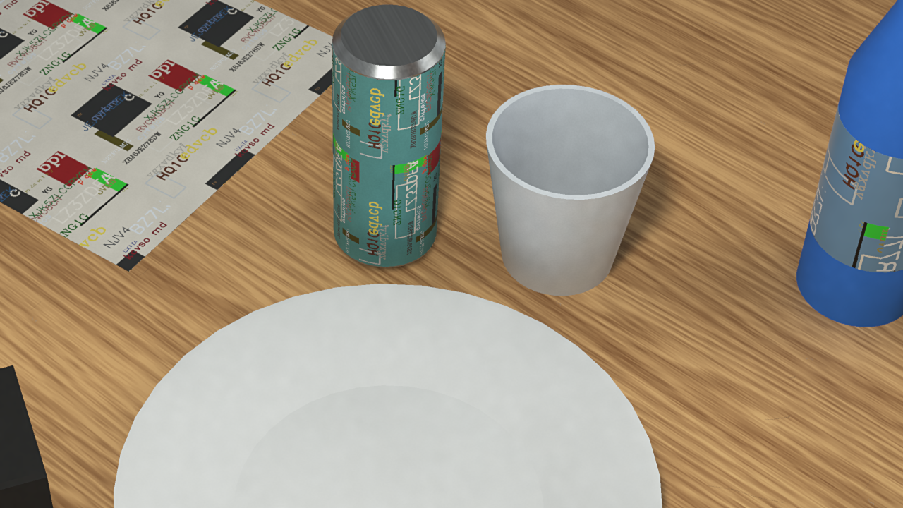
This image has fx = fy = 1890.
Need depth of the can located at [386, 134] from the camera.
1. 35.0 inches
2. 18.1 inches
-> 1. 35.0 inches
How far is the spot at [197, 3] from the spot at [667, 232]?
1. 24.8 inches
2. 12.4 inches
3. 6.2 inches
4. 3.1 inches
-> 2. 12.4 inches
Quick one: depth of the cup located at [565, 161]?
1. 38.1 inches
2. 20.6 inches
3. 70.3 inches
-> 1. 38.1 inches
